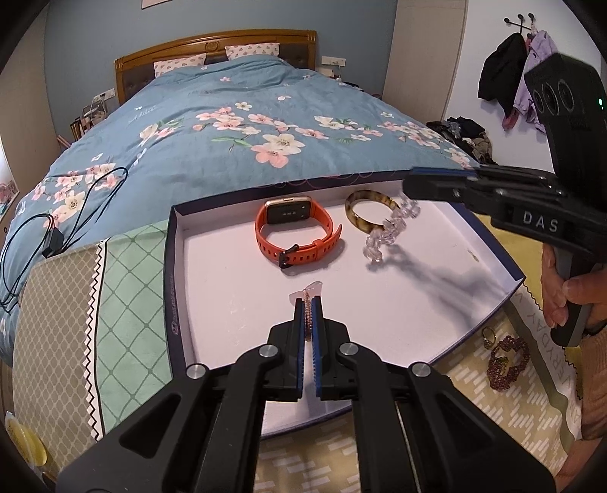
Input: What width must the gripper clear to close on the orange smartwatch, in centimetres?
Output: 6.7 cm
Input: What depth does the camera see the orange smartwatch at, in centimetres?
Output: 20.5 cm
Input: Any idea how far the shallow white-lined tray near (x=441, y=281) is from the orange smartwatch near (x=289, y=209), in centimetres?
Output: 15.3 cm
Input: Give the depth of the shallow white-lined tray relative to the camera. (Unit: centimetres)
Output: 18.6 cm
